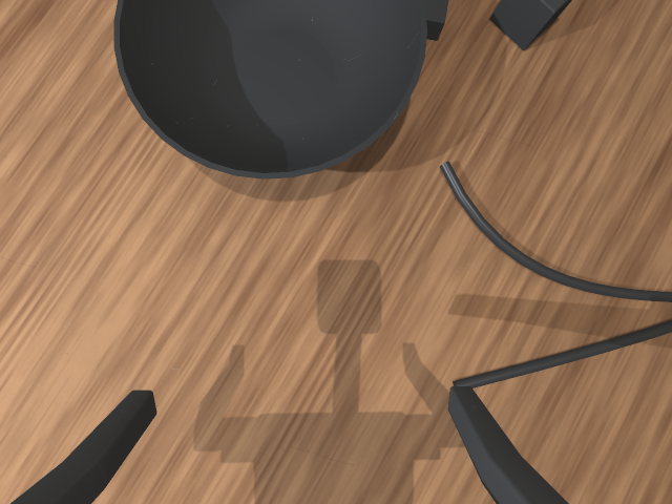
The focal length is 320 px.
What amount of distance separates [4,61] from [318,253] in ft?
0.787

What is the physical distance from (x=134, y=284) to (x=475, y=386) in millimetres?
213

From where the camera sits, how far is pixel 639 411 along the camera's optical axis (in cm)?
19.3

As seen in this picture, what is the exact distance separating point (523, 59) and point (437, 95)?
6.3cm

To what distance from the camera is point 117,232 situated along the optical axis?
199 mm

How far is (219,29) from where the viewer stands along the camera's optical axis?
7.99 inches

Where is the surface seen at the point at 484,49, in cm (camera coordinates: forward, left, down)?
(21.2, -9.9, -13.4)

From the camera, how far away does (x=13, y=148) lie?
0.203 meters

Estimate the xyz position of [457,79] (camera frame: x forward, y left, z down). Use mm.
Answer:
(210, -80, -114)

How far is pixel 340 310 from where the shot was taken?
0.196 meters

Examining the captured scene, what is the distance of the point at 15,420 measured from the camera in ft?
0.618

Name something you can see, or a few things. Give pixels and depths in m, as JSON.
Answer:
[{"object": "bowl", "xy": [270, 77], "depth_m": 0.205}, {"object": "block", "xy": [526, 18], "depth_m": 0.195}]

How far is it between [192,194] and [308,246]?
80mm

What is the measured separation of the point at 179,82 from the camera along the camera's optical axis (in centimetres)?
19.0

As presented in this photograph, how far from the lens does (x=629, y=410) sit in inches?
7.59
